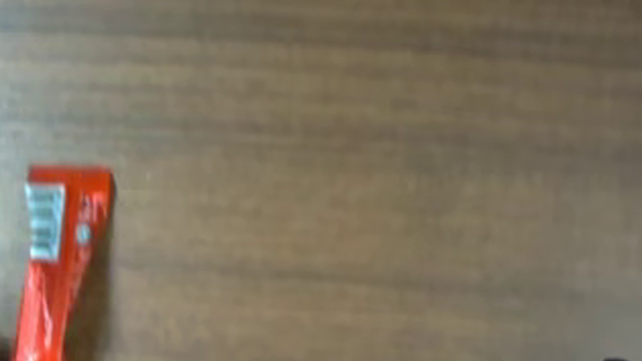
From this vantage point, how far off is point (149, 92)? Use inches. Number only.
11.2
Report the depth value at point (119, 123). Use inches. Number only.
11.2
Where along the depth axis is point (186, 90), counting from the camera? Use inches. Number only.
11.2
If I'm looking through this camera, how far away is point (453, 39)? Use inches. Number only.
11.4
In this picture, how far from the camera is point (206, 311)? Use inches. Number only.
11.1
